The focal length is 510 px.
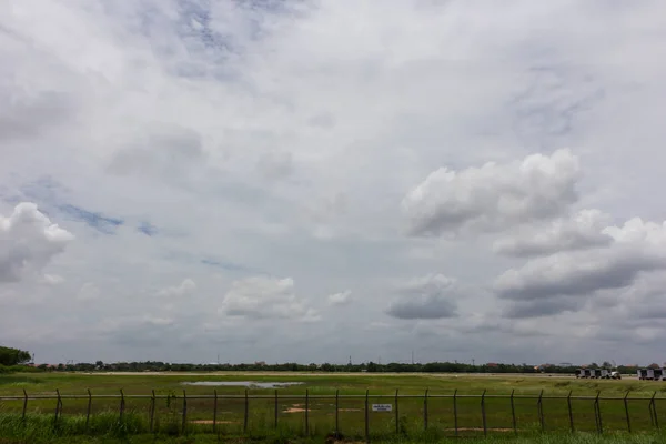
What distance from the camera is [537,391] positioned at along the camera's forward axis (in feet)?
218

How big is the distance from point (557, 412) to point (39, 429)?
38782 millimetres

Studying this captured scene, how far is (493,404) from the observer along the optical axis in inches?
2084

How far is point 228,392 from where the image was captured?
66.3 metres

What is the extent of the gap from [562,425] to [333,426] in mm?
15949

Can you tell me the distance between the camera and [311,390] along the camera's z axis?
67.1 meters

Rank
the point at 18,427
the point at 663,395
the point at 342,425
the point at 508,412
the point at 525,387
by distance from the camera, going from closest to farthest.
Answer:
the point at 18,427 → the point at 342,425 → the point at 508,412 → the point at 663,395 → the point at 525,387

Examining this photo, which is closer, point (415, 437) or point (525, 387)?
point (415, 437)

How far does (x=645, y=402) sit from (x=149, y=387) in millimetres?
65869

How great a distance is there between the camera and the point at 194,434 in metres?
26.1

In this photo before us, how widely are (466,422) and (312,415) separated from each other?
456 inches

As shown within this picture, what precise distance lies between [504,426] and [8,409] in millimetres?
35371

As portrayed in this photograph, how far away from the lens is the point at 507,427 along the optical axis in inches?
1289

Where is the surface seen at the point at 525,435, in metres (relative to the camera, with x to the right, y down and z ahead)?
(9.90, 10.98, 26.38)

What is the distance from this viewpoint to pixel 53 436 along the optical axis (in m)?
25.5

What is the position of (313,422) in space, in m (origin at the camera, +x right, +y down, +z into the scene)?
(-1.10, 11.39, 29.17)

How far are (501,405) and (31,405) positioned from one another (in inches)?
1794

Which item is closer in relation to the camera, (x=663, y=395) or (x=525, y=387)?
(x=663, y=395)

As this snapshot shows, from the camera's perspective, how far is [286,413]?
40781 mm

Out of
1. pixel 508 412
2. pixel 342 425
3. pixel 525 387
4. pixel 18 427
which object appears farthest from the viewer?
pixel 525 387

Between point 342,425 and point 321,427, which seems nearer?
point 321,427

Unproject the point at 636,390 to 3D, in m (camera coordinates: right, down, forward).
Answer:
(40.44, 22.40, 68.38)

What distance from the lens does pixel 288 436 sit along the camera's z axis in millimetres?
26125
